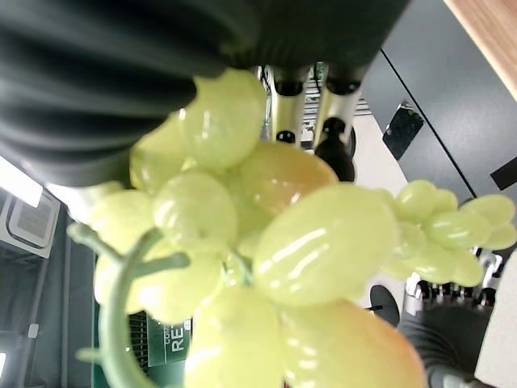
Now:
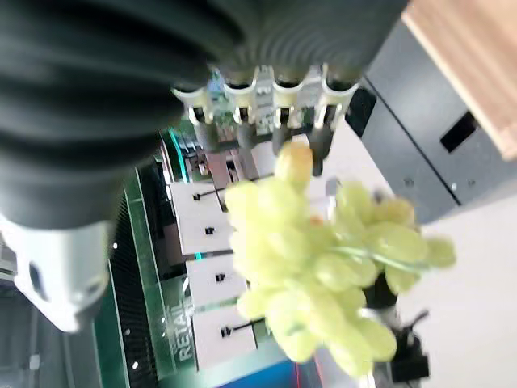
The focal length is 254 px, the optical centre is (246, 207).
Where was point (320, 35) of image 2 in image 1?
on the gripper
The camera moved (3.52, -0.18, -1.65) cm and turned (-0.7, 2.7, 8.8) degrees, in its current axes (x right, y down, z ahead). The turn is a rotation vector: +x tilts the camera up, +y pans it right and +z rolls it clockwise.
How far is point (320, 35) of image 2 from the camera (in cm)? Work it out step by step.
Match in image 1: it moves with the camera, so can't triangulate
Estimated depth ~ 6.4 cm
